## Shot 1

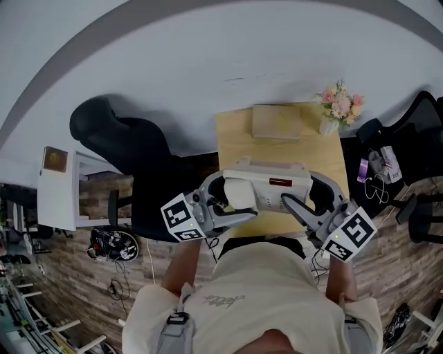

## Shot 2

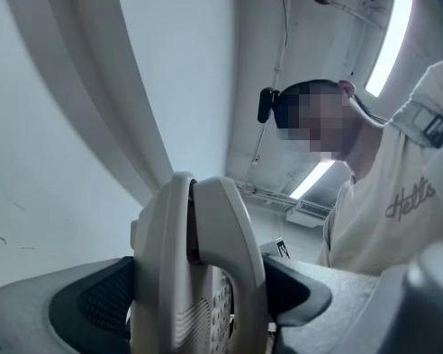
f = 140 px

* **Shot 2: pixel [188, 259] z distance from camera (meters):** 0.077
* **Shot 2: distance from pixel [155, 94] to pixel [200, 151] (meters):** 0.559
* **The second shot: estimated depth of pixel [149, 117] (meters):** 0.375
